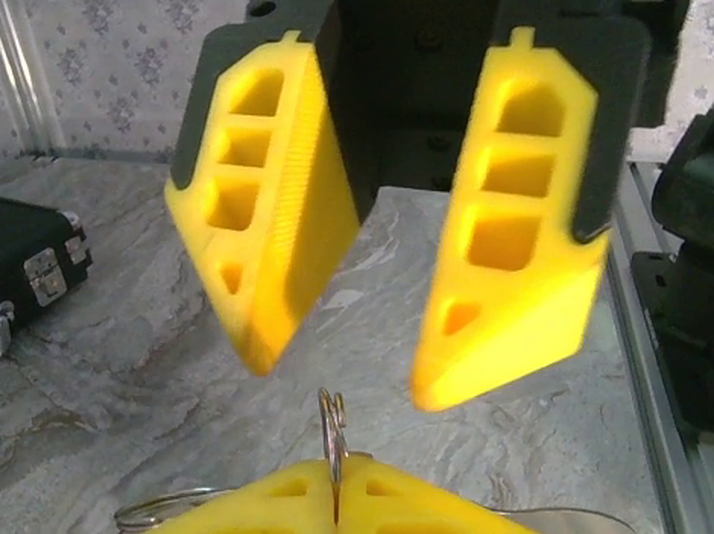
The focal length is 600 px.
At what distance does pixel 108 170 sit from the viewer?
0.708m

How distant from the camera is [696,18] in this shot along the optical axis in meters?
0.599

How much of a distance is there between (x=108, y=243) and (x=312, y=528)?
21.46 inches

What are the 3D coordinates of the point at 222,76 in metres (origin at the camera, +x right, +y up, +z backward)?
(-0.028, 0.039, -0.121)

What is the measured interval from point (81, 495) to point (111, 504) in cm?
2.0

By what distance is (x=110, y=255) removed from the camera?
1.770 feet

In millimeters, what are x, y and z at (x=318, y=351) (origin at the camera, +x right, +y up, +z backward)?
(-28, -60, -425)

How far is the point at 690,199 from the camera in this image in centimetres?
35.5

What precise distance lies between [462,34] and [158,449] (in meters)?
0.306

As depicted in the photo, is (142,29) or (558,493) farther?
(142,29)

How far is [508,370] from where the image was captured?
0.338 feet

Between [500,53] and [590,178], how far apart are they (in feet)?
0.093

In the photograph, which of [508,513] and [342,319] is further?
[342,319]

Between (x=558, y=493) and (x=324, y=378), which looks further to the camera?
(x=324, y=378)

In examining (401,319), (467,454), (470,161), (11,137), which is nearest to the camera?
(470,161)

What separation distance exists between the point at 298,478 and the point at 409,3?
10.0cm

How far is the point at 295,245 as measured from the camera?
4.77 inches

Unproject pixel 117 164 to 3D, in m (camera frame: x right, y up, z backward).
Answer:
(-0.296, 0.127, -0.721)

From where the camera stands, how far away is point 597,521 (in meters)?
0.310

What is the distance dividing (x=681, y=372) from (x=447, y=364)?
35.4 centimetres

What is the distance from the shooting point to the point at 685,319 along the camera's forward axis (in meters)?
0.399

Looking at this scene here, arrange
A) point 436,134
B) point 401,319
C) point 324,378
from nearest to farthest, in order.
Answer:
point 436,134 → point 324,378 → point 401,319

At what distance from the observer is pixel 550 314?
0.318ft
